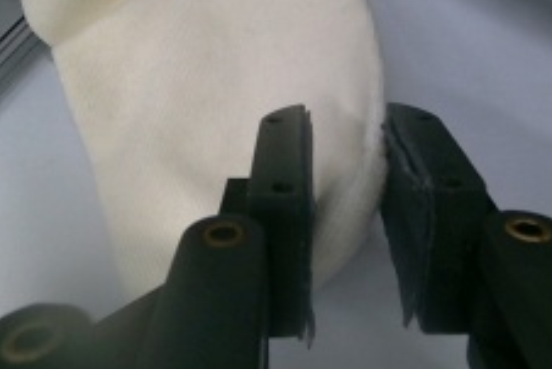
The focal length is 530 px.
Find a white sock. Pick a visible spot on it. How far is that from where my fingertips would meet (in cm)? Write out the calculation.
Where the fingertips would meet: at (341, 147), depth ≈ 11.2 cm
White sock: at (199, 10), depth ≈ 13.0 cm
Forward = object depth - fingertip depth = 13.0 - 11.2 = 1.8 cm
Right of the fingertips ≈ -3.3 cm
Down from the fingertips ≈ -3.2 cm
Straight-line distance = √(forward² + right² + down²) = √(1.8² + (-3.3)² + (-3.2)²) = 4.9 cm
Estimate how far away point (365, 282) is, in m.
0.124
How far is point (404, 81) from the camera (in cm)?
14.3
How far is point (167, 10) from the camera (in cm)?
13.3
